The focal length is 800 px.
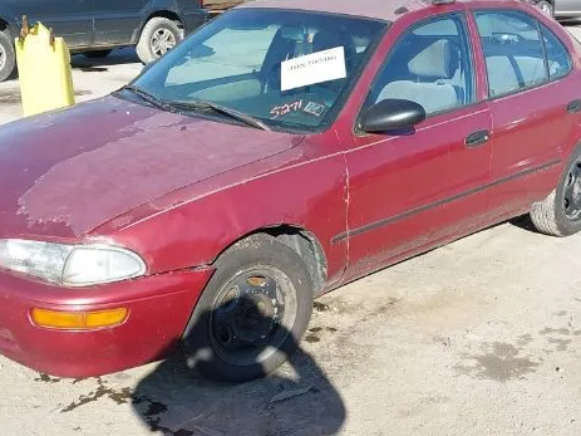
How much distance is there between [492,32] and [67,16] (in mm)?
8211

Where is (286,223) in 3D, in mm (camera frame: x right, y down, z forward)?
(-16, 22, 3387)

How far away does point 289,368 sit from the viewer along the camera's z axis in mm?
3628

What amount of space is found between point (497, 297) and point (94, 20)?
8.84 m

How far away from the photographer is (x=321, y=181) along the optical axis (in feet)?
11.6

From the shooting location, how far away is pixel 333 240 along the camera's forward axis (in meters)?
3.65

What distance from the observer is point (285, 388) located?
347 cm

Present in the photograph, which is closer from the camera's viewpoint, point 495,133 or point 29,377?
point 29,377

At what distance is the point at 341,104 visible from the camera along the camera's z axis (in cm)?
375

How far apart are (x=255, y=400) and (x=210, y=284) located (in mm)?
561

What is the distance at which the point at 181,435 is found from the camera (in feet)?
10.3

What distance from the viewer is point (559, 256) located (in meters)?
5.05

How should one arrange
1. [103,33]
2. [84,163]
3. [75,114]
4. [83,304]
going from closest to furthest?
[83,304]
[84,163]
[75,114]
[103,33]

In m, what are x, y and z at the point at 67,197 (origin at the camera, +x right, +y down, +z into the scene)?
(-0.88, -0.08, 3.16)

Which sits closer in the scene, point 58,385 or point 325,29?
point 58,385

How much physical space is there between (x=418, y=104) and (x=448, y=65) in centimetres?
70

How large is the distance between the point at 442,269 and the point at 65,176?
95.5 inches

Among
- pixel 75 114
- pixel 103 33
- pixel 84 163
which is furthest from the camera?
pixel 103 33

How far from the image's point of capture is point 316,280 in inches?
145

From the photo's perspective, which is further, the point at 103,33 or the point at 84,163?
the point at 103,33

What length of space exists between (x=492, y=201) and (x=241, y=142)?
1711 millimetres

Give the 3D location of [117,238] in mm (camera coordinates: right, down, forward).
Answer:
(-640, 74, 2957)

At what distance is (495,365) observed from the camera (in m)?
3.71
